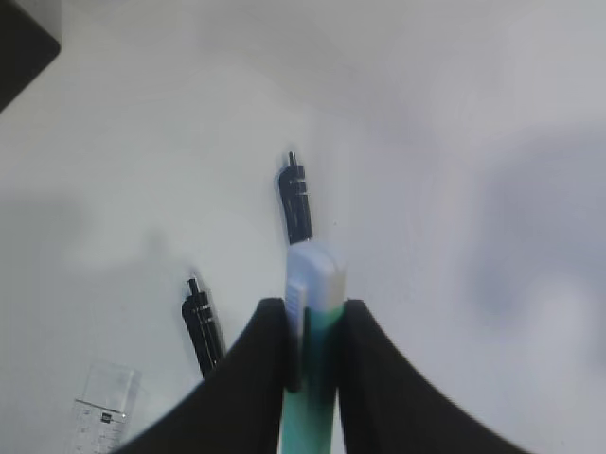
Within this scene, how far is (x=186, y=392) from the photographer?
267 mm

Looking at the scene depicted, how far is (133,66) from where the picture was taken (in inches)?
11.11

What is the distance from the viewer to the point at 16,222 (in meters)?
0.28

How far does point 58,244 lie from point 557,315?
290 millimetres

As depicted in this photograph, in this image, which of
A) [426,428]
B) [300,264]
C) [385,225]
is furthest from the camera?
[385,225]

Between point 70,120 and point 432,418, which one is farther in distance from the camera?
point 70,120

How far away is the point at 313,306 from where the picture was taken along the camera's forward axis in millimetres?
103

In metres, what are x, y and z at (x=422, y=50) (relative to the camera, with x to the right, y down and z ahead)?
(0.071, -0.096, 0.279)

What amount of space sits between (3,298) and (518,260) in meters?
0.30

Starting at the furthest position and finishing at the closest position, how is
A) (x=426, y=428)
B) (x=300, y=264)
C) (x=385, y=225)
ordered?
(x=385, y=225)
(x=300, y=264)
(x=426, y=428)

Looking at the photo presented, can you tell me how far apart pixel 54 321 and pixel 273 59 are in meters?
0.20

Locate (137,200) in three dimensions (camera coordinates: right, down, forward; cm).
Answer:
(-9.8, -0.6, 27.6)

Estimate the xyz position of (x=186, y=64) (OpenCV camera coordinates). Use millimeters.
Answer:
(-71, -88, 281)

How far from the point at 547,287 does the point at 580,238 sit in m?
0.03

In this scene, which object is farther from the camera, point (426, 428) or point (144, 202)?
point (144, 202)

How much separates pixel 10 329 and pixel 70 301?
0.125 ft

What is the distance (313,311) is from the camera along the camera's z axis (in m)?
0.10

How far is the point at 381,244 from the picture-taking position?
0.27 metres

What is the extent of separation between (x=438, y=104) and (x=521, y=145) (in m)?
0.05

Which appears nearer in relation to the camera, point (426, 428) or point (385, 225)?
point (426, 428)

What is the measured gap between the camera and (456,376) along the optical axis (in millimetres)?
264

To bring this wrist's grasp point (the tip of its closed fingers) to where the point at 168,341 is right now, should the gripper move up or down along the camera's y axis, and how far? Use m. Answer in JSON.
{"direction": "down", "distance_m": 0.044}

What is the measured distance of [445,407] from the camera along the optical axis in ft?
0.24

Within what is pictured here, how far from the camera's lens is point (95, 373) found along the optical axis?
0.27m

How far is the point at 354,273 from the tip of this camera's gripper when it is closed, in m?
0.15

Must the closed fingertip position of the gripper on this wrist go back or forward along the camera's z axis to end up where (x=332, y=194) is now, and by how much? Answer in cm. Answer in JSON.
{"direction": "forward", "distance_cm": 15.3}

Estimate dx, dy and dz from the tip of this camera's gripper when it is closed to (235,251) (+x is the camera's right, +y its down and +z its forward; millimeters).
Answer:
(-42, -8, 152)
